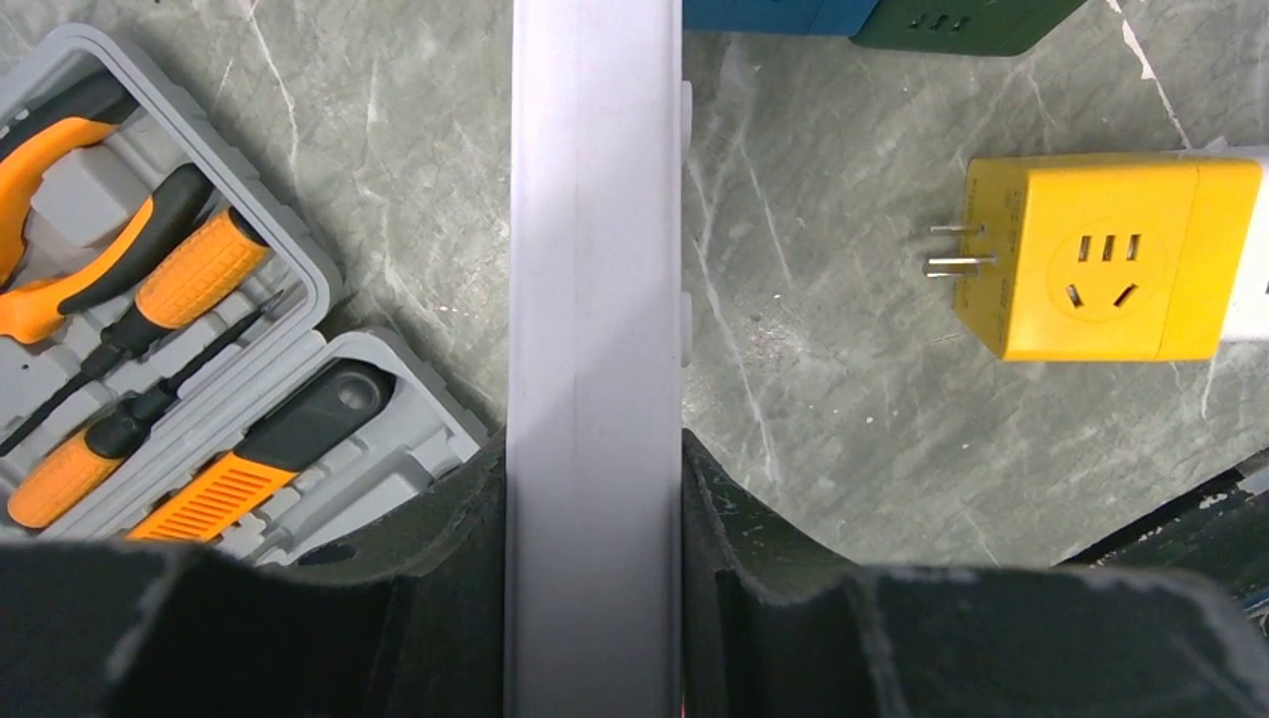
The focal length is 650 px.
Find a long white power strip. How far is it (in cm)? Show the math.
Pixel: (596, 71)
Opposite edges: (511, 358), (680, 359)
Size in pixels = sqrt((680 - 511)^2 + (359 - 358)^2) = 169 px
Physical size: about 2.8 cm
Depth = focal length * physical size / size in pixels = 650 * 2.8 / 169 = 10.8 cm
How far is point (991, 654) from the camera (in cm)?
3.1
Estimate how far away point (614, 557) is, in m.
0.106
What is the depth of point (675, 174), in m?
0.111
